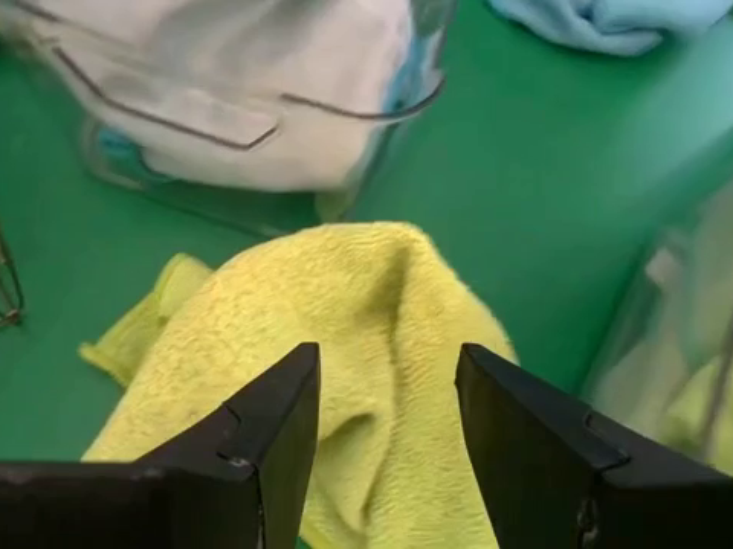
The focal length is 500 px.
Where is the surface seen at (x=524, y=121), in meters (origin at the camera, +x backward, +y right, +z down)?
(-0.318, 0.098, -0.096)

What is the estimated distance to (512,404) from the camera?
77 millimetres

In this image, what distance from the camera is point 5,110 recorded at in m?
0.234

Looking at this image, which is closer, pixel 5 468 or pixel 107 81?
pixel 5 468

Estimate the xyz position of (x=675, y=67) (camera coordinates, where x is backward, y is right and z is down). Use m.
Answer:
(-0.377, 0.225, -0.151)

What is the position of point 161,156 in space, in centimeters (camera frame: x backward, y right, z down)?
(-21.2, -9.1, -5.2)

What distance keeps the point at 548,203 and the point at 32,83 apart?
289 mm

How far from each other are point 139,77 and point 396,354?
0.485 ft

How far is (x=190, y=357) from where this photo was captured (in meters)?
0.147

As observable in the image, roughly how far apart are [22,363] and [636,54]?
1.367 ft

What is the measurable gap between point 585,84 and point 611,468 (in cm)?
34.7

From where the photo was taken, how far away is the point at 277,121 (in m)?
0.210

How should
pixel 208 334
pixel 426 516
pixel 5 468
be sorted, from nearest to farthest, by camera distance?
pixel 5 468 → pixel 208 334 → pixel 426 516

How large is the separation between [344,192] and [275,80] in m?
0.060

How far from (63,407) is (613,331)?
0.263 meters

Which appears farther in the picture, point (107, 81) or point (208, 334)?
point (107, 81)

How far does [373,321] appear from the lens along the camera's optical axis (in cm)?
17.8

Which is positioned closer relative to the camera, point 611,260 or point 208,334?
point 208,334

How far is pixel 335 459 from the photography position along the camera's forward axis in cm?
17.2

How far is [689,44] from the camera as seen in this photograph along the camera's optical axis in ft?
1.286

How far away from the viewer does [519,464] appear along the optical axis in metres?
0.075

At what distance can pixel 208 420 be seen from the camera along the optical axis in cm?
6.8

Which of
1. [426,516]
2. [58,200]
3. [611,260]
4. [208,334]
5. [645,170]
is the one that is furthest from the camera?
[645,170]
